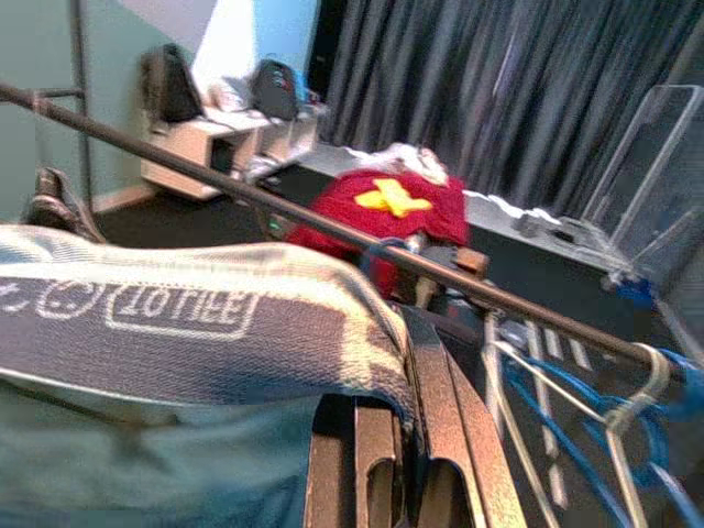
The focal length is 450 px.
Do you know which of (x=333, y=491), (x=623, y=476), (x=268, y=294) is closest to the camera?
(x=333, y=491)

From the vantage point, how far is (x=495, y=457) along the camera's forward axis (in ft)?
0.22

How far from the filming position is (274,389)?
8.1cm

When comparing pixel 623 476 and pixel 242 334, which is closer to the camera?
pixel 242 334

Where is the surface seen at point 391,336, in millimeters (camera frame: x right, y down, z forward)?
(7, 14, 83)

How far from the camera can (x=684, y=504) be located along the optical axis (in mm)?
380

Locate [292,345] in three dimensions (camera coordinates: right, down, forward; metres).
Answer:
(-0.011, 0.015, 0.081)

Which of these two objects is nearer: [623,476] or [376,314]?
[376,314]

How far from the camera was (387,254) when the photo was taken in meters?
0.48

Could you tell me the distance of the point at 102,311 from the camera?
0.10m

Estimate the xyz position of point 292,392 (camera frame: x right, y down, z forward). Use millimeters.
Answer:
(-11, 24, 81)

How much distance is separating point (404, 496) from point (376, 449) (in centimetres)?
1.1

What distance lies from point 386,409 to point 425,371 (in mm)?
10

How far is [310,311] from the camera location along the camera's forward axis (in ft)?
0.28

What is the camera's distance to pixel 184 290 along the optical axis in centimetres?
9.5

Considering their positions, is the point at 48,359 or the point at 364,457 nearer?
the point at 364,457

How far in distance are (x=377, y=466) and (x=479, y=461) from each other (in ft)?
0.05

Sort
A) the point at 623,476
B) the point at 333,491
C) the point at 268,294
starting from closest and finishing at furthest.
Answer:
1. the point at 333,491
2. the point at 268,294
3. the point at 623,476

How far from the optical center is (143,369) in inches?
3.46

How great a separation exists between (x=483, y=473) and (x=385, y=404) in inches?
0.70

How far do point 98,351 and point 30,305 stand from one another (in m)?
0.03

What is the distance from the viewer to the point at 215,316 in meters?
0.09
